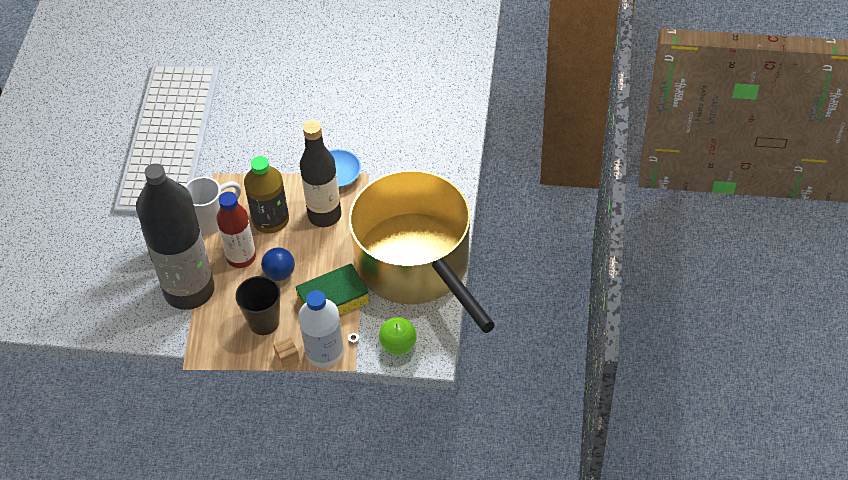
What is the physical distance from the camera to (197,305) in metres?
2.304

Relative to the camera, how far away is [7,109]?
8.523ft

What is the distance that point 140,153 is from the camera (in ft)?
8.195

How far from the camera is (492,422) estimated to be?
306.7 centimetres

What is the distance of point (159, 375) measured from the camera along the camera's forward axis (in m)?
3.169

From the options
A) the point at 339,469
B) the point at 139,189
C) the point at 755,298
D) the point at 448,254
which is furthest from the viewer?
the point at 755,298

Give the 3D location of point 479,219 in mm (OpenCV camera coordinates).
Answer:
(138, -51, 3414)

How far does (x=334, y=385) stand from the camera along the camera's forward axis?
3.138 metres

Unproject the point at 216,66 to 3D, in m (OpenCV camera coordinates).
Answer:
(-0.398, -0.333, 2.629)

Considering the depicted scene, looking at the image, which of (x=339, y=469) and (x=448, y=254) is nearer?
(x=448, y=254)

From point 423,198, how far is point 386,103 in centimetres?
28.2

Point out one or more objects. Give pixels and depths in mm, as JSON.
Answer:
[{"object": "bottle", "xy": [319, 178], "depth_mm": 2296}]

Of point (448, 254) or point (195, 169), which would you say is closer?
point (448, 254)

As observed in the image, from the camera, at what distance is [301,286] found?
7.498ft

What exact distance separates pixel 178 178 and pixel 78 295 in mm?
284

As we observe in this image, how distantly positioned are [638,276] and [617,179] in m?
1.031

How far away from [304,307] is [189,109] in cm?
59.3

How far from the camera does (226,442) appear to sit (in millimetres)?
3058
